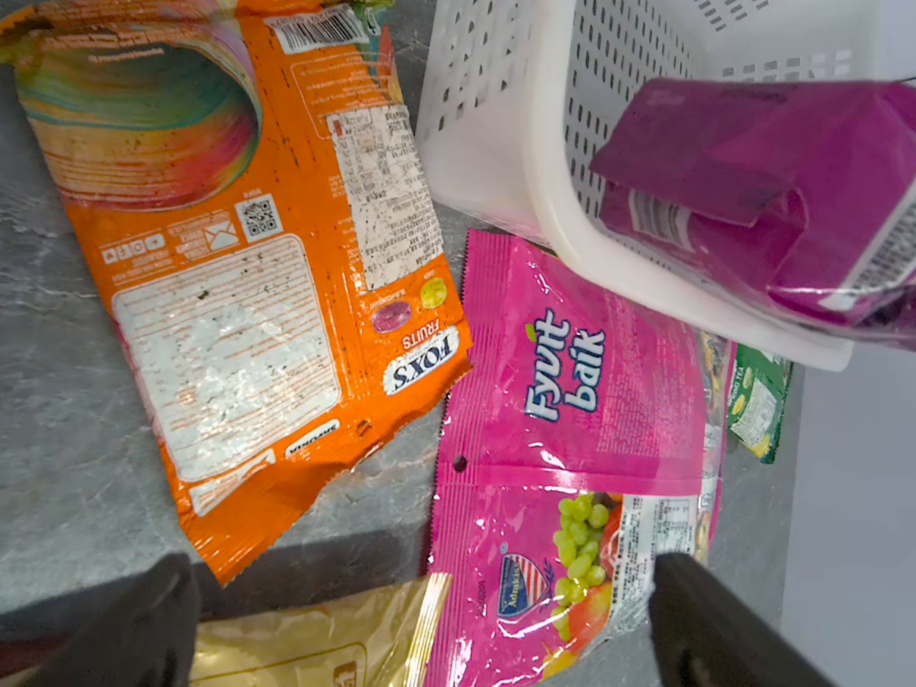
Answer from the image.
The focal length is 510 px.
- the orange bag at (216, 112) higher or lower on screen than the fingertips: higher
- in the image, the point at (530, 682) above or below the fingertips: below
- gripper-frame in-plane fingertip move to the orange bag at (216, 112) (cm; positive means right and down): (-5.9, -6.4)
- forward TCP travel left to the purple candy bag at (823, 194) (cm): 9.9
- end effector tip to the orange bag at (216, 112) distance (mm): 129
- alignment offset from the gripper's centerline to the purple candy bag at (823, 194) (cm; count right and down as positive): (13.3, -3.9)
